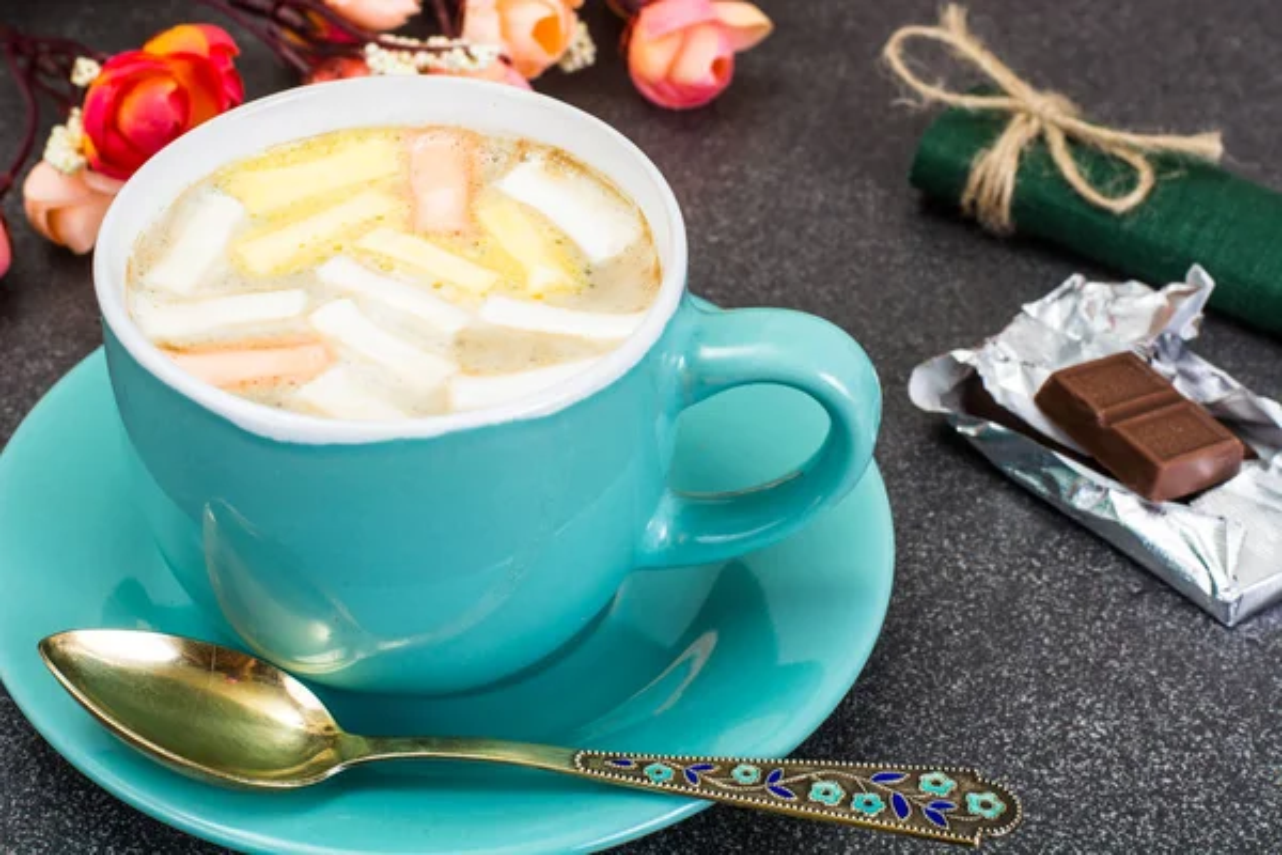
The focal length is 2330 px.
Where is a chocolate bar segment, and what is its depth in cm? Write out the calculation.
Pixel: (1139, 428)
Edges: (1050, 377), (1229, 477)
Span in the image = √((1229 - 1050)² + (477 - 377)²) = 205 px
True span ≈ 3.5 cm
Depth = focal length · true span / span in the image = 2330 · 3.5 / 205 = 39.8 cm
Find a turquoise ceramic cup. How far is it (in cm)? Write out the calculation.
Pixel: (466, 482)
Edges: (133, 449), (877, 424)
Span in the image = √((877 - 133)² + (449 - 424)²) = 744 px
True span ≈ 10.4 cm
Depth = focal length · true span / span in the image = 2330 · 10.4 / 744 = 32.6 cm
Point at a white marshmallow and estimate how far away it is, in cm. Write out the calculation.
Pixel: (219, 313)
Edges: (139, 323), (306, 302)
Span in the image = √((306 - 139)² + (323 - 302)²) = 168 px
True span ≈ 2.5 cm
Depth = focal length · true span / span in the image = 2330 · 2.5 / 168 = 34.7 cm
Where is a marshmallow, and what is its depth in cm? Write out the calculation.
Pixel: (315, 176)
Edges: (233, 195), (400, 154)
Span in the image = √((400 - 233)² + (195 - 154)²) = 172 px
True span ≈ 2.7 cm
Depth = focal length · true span / span in the image = 2330 · 2.7 / 172 = 36.6 cm
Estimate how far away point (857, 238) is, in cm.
47.2
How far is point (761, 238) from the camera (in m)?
0.47
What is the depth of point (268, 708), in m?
0.33
